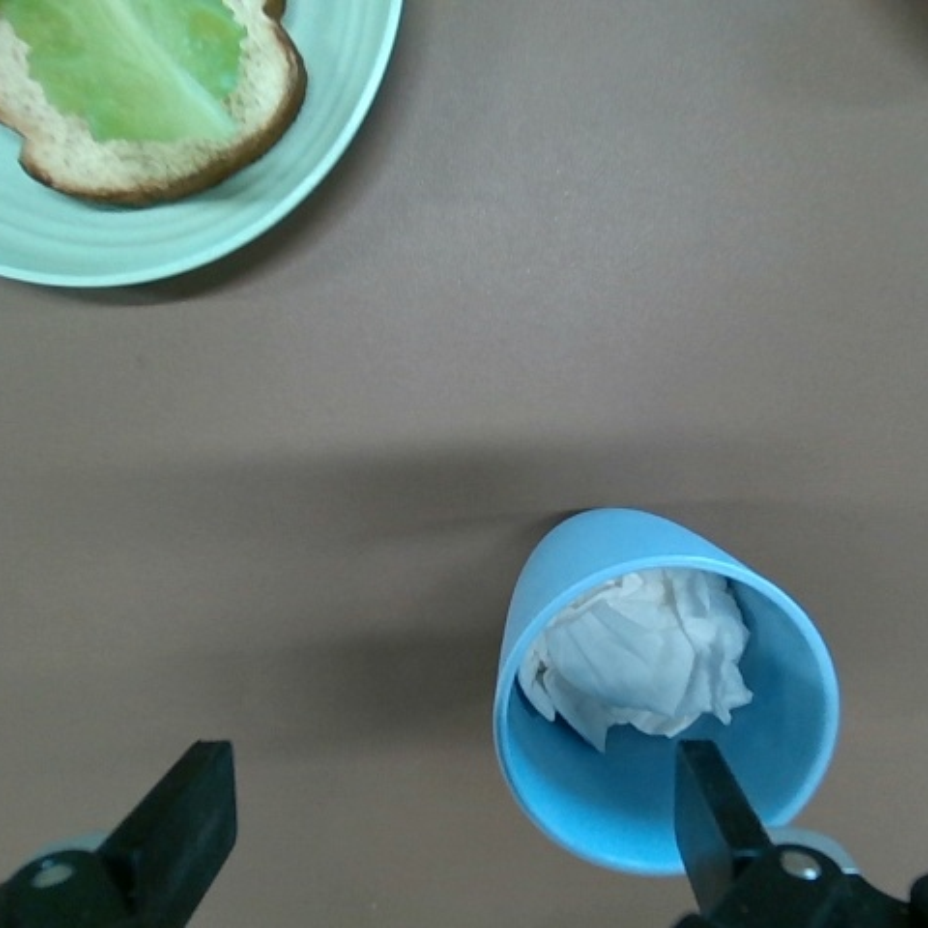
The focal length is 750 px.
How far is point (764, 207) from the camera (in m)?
0.251
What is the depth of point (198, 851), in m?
0.133
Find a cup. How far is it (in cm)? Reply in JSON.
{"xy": [604, 807], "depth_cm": 19.7}
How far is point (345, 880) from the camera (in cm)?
29.1
